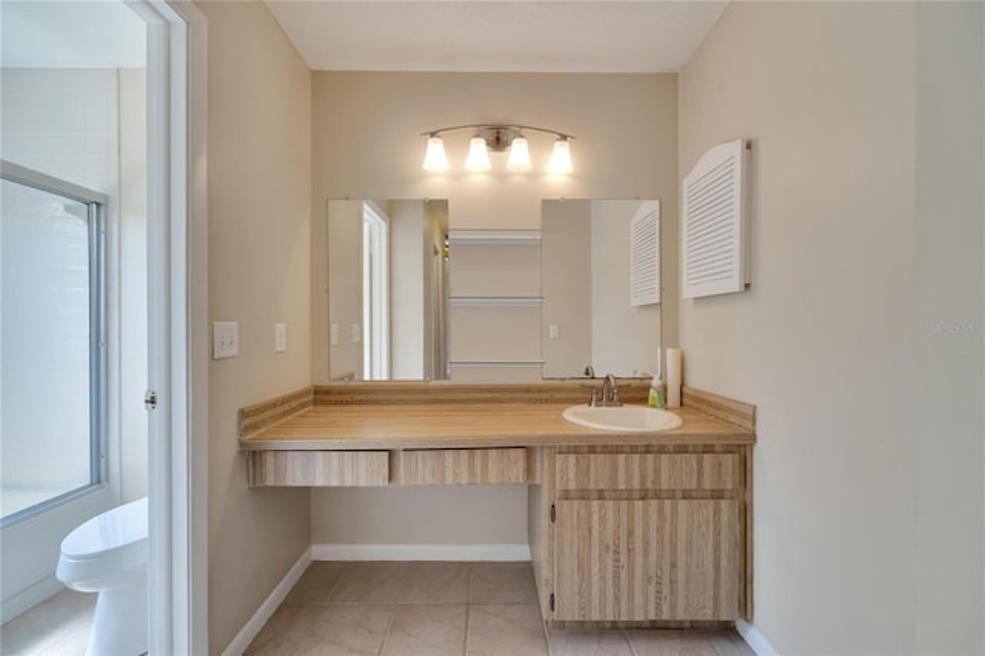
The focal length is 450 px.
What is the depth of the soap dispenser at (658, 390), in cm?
210.9
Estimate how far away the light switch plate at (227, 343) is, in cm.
150.2
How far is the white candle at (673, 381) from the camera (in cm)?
213.7
